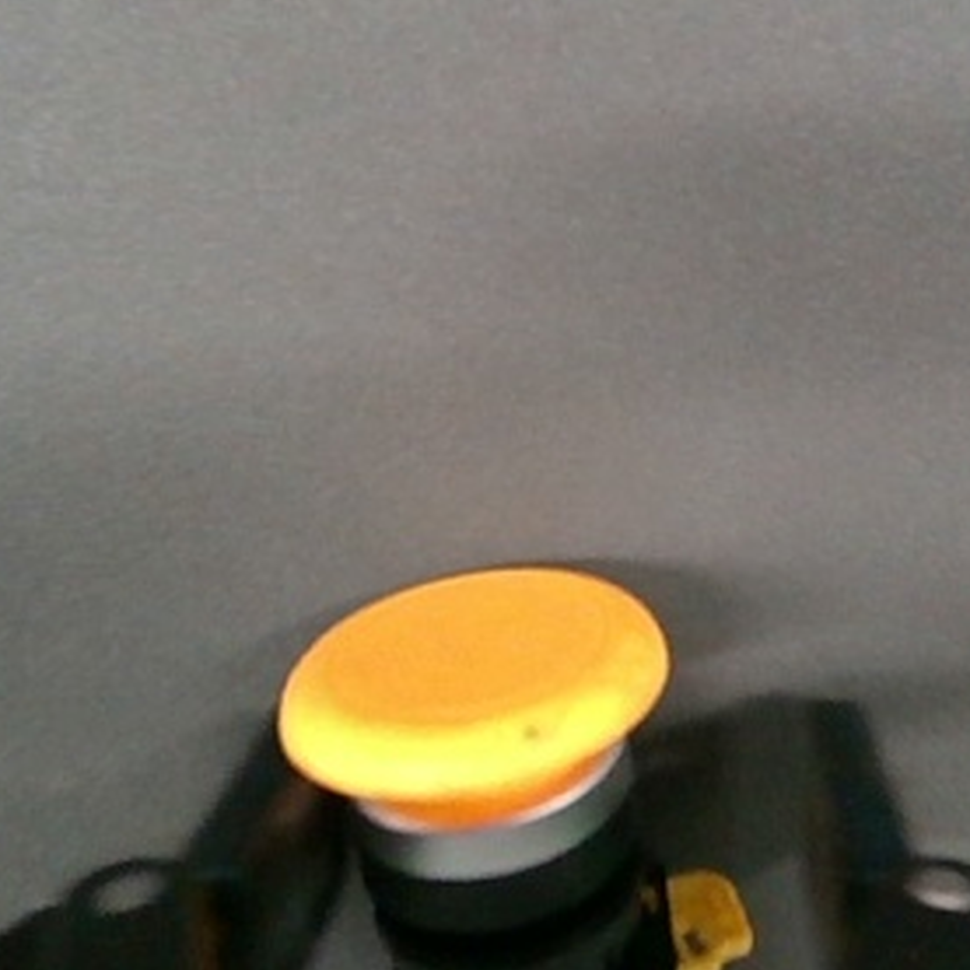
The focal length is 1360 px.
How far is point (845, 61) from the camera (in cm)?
14.8
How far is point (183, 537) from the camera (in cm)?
15.5
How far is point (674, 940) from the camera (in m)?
0.147
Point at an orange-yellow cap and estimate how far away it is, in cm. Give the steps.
Location: (463, 698)
Endpoints: (300, 767), (658, 624)
Size in the image = sqrt((658 - 300)^2 + (767 - 624)^2) = 386 px
Physical size: about 3.9 cm
Depth = focal length * physical size / size in the image = 1360 * 3.9 / 386 = 13.7 cm
